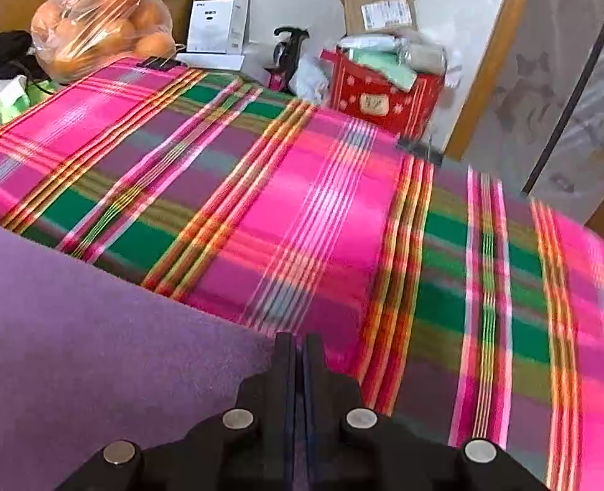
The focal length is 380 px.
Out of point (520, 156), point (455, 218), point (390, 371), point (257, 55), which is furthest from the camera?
point (520, 156)

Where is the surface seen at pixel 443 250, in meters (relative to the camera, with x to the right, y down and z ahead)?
(0.106, 0.004, 0.275)

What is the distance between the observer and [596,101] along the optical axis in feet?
3.611

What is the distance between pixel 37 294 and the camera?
0.156 meters

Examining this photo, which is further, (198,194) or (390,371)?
(198,194)

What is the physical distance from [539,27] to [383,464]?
1.513m

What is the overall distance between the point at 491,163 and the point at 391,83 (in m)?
0.821

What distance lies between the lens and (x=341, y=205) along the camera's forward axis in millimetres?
291

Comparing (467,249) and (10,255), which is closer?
(10,255)

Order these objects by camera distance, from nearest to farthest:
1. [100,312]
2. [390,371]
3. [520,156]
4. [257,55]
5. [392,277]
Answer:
[100,312] < [390,371] < [392,277] < [257,55] < [520,156]

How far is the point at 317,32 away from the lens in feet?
3.620

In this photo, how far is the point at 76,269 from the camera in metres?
0.168

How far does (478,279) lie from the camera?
0.858ft

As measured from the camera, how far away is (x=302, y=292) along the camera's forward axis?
232mm

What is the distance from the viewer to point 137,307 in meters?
0.155

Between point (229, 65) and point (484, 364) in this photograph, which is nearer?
point (484, 364)

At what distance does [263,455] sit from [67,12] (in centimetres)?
77.1

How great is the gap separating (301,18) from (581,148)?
123.5cm

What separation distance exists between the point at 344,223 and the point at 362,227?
0.045 ft

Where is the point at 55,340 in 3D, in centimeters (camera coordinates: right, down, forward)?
(-10.9, 4.2, 14.0)

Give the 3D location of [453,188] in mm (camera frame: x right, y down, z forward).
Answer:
(140, -52, 331)

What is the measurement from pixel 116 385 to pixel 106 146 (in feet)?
0.799

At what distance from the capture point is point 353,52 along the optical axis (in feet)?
2.951
